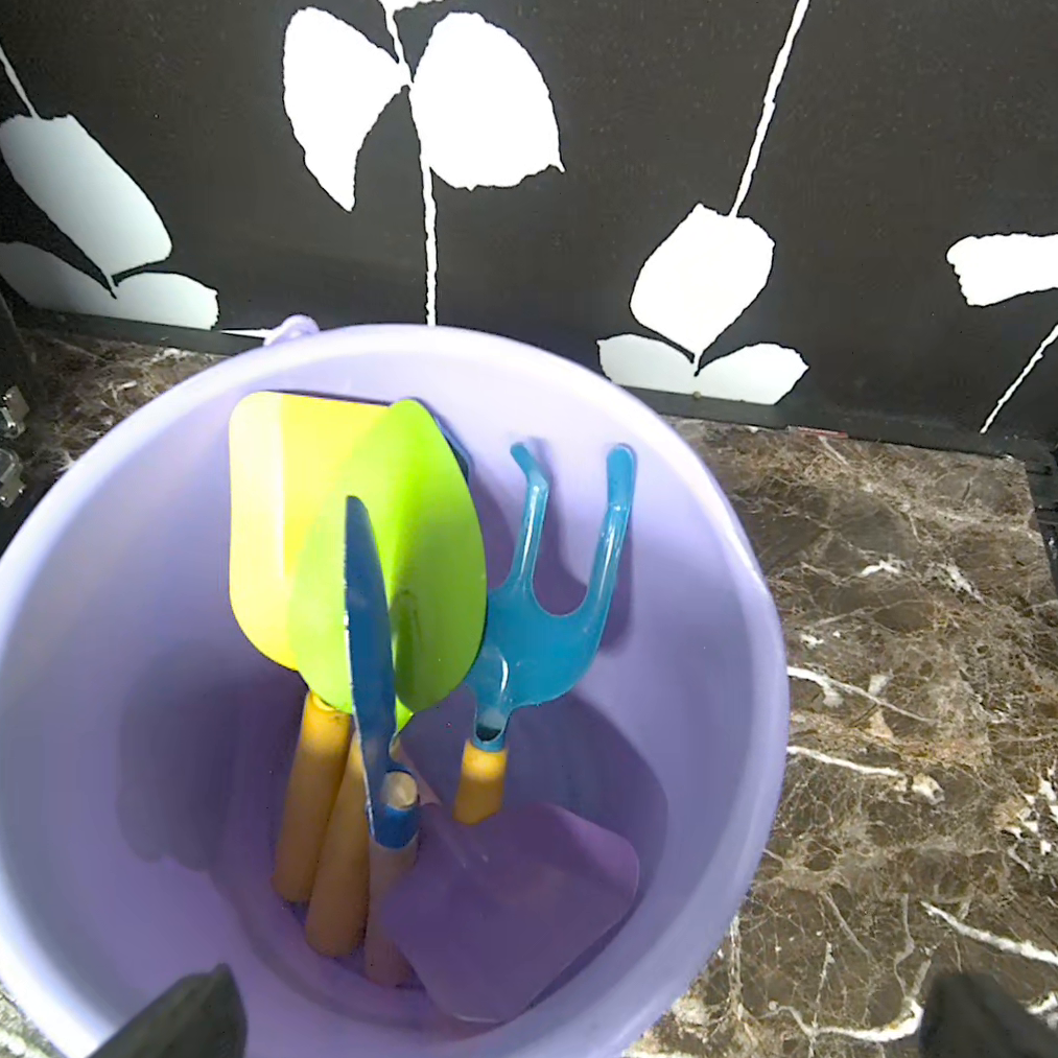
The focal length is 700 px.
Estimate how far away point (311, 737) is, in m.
0.256
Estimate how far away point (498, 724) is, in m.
0.273
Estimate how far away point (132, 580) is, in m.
0.203
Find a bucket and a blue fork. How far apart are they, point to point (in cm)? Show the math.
Bucket: pixel (120, 728), depth ≈ 20.9 cm
Blue fork: pixel (538, 650), depth ≈ 26.3 cm
Difference across the image ≈ 12.3 cm
Depth difference = 26.3 - 20.9 = 5.4 cm
Straight-line distance = sqrt(difference across the image^2 + depth difference^2) = sqrt(12.3^2 + 5.4^2) = 13.4 cm
